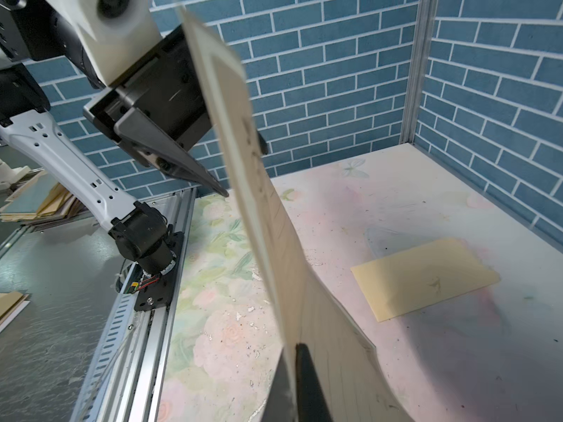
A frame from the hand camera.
please estimate depth for the envelope located at (423, 281)
Approx. 409 mm.
Determine the additional camera distance of the spot at pixel (488, 256) over the spot at pixel (110, 122).
Approx. 241 mm.
Which is nearer in depth, the spot at pixel (19, 39) or the spot at pixel (454, 233)?
The spot at pixel (19, 39).
Depth-wise, the spot at pixel (334, 20) or the spot at pixel (238, 322): which comes first?
The spot at pixel (238, 322).
What is the direct line distance between the envelope located at (423, 281) and the spot at pixel (524, 103)?
Approx. 384 mm.
